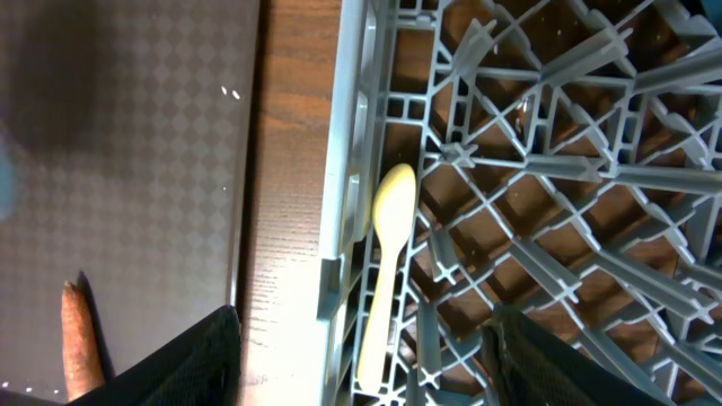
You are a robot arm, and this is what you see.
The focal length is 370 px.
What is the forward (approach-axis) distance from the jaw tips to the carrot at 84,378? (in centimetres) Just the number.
13.7
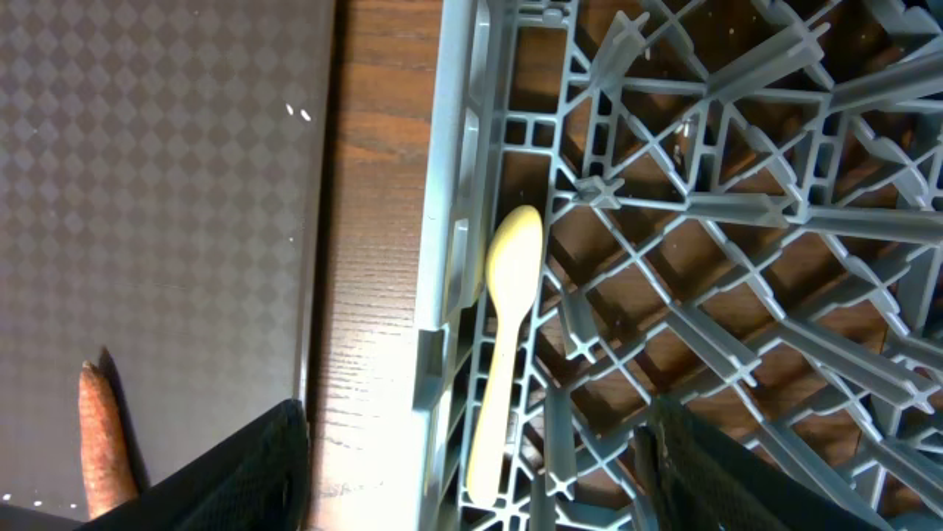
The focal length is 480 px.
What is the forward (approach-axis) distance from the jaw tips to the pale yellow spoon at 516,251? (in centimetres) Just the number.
12.7
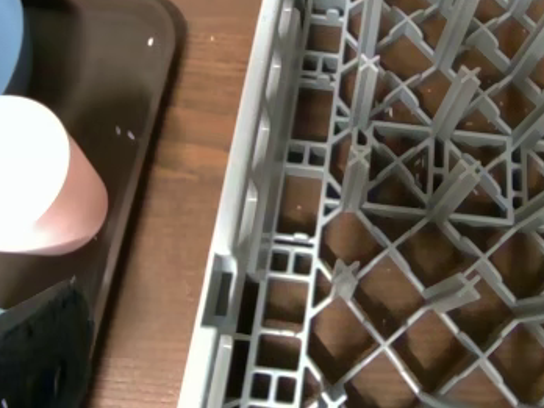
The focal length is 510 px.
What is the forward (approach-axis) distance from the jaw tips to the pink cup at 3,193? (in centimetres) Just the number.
13.0
